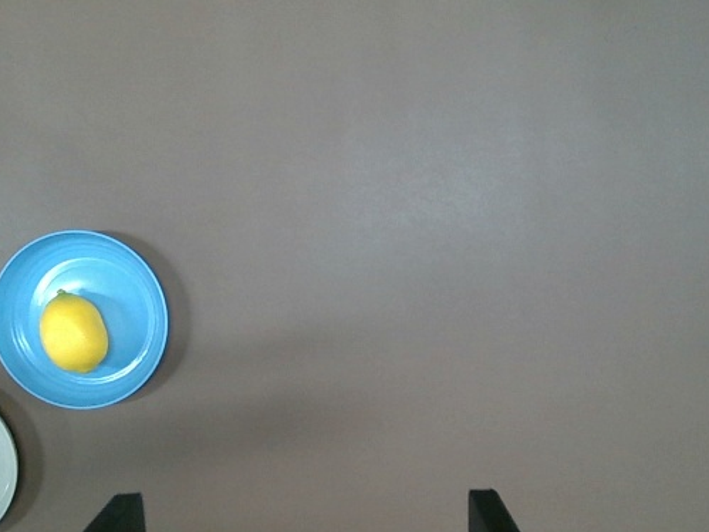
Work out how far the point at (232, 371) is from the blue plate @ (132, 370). 11.0 centimetres
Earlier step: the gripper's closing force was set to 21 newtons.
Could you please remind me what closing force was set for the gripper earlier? 21 newtons
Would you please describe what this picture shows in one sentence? A yellow lemon sits on a blue plate at the left of a plain greyish surface, with part of a whitish round object at the left edge and two dark gripper fingers at the bottom.
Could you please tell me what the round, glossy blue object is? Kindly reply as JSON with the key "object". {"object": "plate"}
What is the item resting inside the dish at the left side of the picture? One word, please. Lemon
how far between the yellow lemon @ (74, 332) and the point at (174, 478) 20.6 centimetres
